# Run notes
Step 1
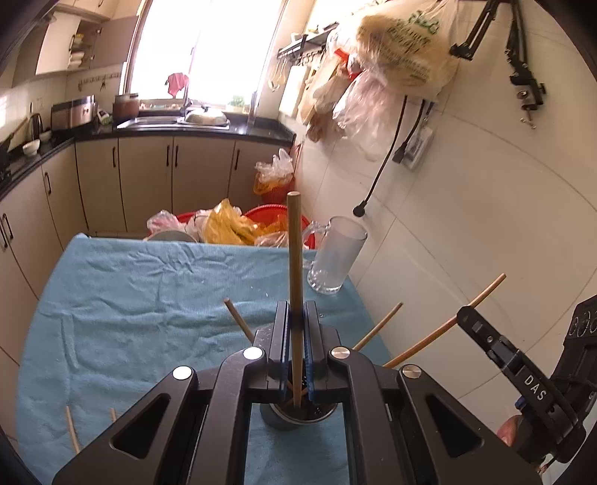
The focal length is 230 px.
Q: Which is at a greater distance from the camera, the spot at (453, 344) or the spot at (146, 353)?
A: spot at (453, 344)
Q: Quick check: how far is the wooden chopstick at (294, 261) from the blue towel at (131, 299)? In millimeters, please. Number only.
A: 383
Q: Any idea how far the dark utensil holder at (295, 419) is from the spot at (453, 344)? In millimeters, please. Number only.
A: 369
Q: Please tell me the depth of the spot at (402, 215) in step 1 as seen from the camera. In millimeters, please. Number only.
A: 533
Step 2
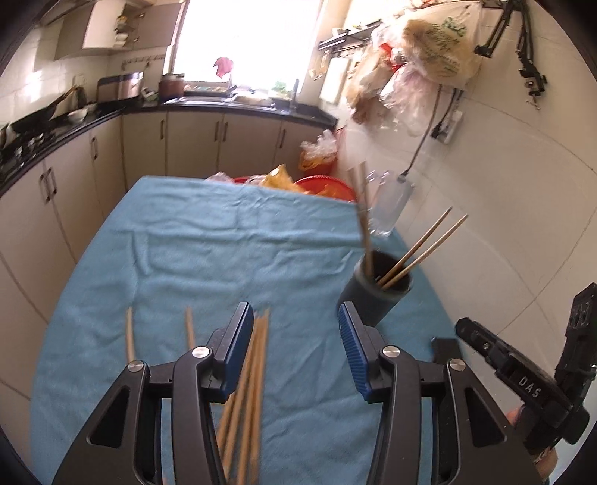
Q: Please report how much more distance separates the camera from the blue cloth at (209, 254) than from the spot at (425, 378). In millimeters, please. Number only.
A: 300
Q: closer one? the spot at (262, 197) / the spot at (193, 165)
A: spot at (262, 197)
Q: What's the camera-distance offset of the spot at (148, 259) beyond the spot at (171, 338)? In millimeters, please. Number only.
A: 78
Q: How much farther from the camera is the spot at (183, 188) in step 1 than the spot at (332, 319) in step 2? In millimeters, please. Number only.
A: 937
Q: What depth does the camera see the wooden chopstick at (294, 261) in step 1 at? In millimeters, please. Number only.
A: 103
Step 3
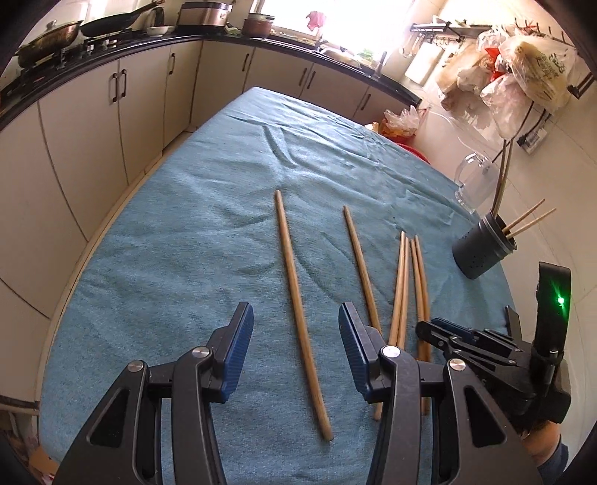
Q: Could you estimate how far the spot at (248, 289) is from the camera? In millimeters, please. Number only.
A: 173
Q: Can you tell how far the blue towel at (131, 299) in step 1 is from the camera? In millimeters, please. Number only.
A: 329
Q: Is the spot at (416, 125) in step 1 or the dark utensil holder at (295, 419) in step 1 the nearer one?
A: dark utensil holder at (295, 419) in step 1
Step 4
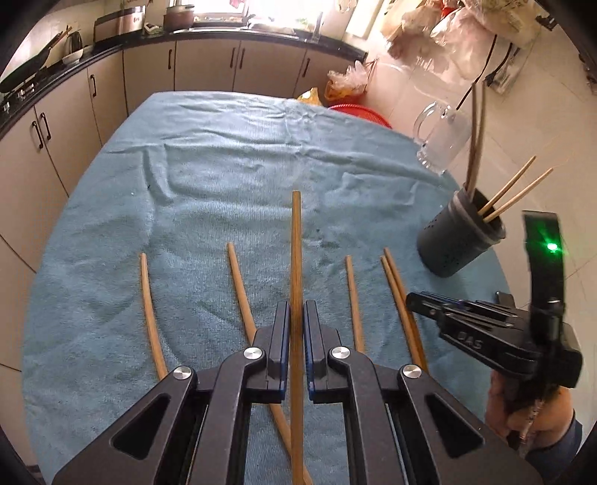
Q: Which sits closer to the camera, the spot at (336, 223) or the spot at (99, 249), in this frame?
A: spot at (99, 249)
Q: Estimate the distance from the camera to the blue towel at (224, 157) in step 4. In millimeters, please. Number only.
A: 262
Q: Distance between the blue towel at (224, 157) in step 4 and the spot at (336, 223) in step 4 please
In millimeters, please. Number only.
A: 160
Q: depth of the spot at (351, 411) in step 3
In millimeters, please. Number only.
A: 140
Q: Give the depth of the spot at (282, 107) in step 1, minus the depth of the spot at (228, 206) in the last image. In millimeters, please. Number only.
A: 1184
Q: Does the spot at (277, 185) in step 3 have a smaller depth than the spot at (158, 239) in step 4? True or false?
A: False
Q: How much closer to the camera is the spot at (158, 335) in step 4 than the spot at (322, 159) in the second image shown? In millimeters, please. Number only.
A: 1098
